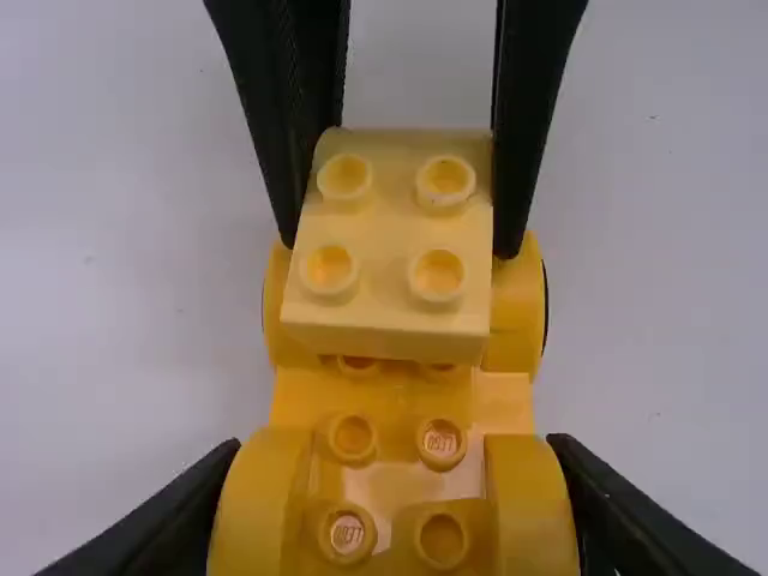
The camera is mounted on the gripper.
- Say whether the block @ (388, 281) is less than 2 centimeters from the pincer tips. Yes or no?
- no
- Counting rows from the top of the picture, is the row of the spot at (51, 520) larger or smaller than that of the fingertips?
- larger
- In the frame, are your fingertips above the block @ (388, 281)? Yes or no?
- no
